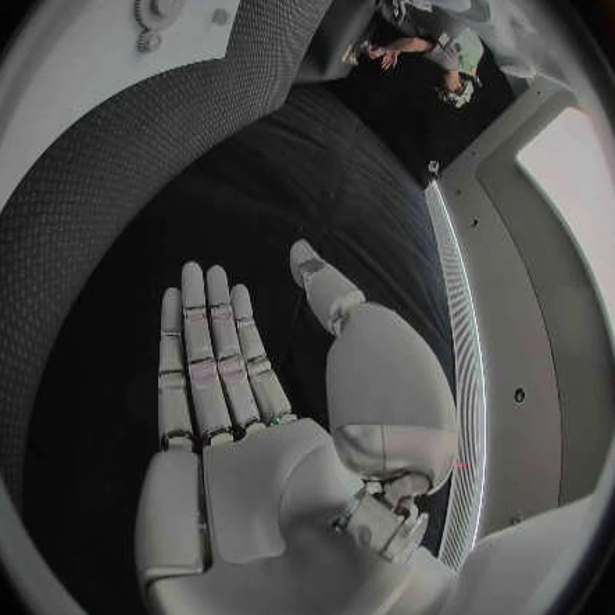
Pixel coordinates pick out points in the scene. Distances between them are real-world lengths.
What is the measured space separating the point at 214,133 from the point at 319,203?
2.614ft

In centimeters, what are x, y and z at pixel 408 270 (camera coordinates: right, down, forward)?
(86.2, -25.7, 145.9)

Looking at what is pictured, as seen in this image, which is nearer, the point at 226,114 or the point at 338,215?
the point at 226,114

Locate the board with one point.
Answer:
[68,64]

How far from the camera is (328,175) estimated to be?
117.2 cm

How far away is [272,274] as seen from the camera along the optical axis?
72.3 cm

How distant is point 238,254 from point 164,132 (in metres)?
0.480

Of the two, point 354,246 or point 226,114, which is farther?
point 354,246

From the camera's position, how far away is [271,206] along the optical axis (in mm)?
827

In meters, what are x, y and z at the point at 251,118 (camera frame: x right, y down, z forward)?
(-0.150, -0.429, 0.414)

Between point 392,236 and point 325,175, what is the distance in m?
0.692

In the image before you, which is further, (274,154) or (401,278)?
(401,278)

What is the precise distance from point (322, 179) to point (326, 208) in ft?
0.699

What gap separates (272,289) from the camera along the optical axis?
0.703 m

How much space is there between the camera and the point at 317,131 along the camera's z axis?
1311 millimetres

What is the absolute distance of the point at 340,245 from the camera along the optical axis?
3.381ft

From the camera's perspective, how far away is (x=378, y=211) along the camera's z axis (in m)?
1.427

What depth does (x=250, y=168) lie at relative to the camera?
0.821 metres

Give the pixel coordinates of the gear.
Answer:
(158, 2)
